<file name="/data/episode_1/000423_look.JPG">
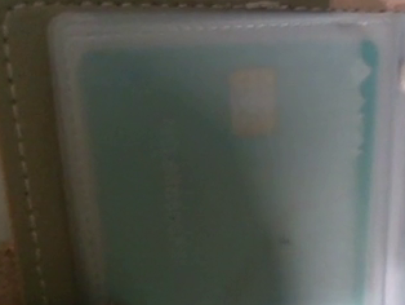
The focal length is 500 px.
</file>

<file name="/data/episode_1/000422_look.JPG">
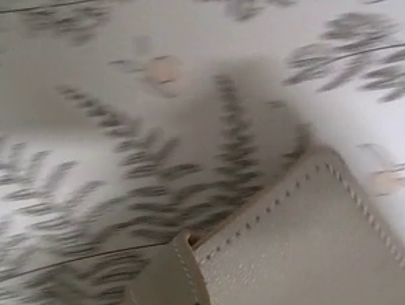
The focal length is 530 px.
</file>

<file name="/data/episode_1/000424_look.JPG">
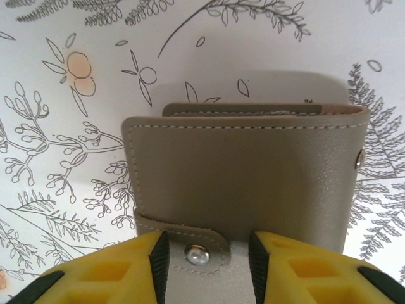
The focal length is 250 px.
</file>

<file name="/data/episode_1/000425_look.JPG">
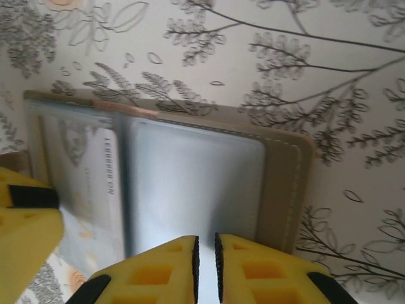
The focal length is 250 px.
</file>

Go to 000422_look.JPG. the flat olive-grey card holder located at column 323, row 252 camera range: 147 millimetres
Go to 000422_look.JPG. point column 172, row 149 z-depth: 152 millimetres
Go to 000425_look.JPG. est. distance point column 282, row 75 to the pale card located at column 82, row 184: 119 millimetres
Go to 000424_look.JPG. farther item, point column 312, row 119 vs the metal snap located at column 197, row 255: The metal snap located at column 197, row 255
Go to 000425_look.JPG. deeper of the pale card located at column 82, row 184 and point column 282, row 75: The pale card located at column 82, row 184
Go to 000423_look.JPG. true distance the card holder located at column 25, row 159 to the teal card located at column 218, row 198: 33 millimetres
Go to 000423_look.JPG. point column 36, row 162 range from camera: 85 millimetres
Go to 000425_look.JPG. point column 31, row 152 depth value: 154 millimetres
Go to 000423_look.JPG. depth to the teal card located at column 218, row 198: 93 millimetres
